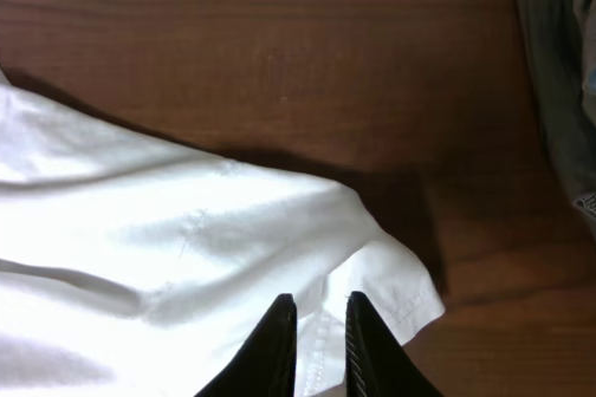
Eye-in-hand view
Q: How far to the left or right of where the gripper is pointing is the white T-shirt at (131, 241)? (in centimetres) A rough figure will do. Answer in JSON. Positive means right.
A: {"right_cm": -12}
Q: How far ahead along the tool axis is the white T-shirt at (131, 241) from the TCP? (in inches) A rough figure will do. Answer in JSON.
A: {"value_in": 5}
